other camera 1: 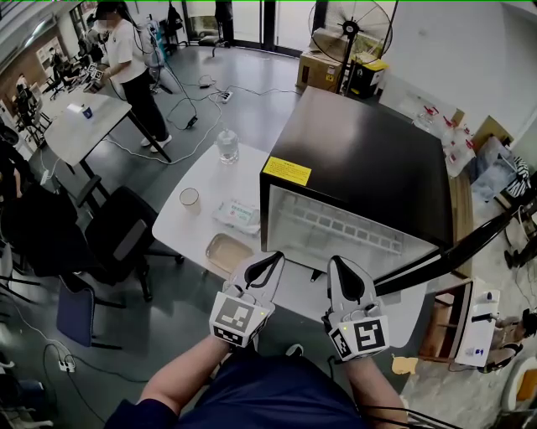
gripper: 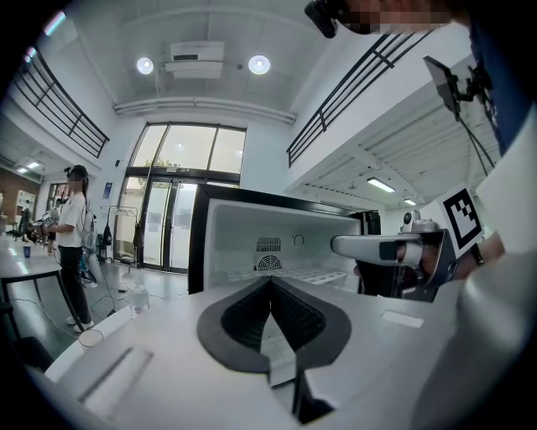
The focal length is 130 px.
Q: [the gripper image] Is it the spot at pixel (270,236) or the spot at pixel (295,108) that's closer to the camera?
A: The spot at pixel (270,236)
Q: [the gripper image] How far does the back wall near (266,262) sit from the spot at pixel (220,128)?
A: 4.35 m
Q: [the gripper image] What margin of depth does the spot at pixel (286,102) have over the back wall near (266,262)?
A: 2.76 m
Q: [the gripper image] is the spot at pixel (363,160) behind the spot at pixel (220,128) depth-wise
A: No
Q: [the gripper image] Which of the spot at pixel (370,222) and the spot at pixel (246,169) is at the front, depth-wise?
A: The spot at pixel (370,222)
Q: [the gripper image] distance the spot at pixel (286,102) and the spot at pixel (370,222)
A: 4.54 m
